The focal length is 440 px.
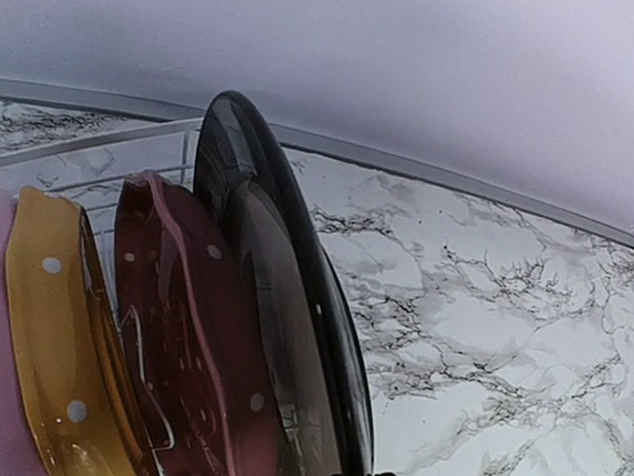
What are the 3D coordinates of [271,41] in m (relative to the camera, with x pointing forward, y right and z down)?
(0.336, -0.040, -0.162)

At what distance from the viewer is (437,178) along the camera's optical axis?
461 millimetres

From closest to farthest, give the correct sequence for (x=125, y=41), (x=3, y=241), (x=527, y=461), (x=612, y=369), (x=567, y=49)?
(x=3, y=241), (x=567, y=49), (x=125, y=41), (x=527, y=461), (x=612, y=369)

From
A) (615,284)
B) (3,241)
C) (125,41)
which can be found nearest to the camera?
(3,241)

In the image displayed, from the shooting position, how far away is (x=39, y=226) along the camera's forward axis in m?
0.136

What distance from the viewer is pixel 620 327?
480 mm

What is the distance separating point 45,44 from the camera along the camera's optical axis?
12.68 inches

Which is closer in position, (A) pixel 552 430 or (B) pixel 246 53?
(B) pixel 246 53

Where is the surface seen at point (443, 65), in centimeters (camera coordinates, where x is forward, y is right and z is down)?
(34.6, 10.7, -15.1)

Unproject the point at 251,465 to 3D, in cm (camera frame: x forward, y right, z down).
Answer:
(13.3, -2.3, 7.6)

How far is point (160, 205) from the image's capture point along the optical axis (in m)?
0.156

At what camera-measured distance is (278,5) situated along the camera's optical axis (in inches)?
11.94

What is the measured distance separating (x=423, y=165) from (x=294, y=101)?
0.159 meters

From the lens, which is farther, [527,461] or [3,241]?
[527,461]

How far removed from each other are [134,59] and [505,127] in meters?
0.366

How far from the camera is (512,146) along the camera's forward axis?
437mm

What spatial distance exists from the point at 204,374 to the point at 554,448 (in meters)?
0.413

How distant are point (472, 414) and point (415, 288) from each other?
0.131m

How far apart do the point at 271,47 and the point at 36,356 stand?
30.6 centimetres

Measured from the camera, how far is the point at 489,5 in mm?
284

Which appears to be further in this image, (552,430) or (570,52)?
(552,430)

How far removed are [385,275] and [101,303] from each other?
0.285 m

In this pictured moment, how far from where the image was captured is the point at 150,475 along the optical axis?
130 mm
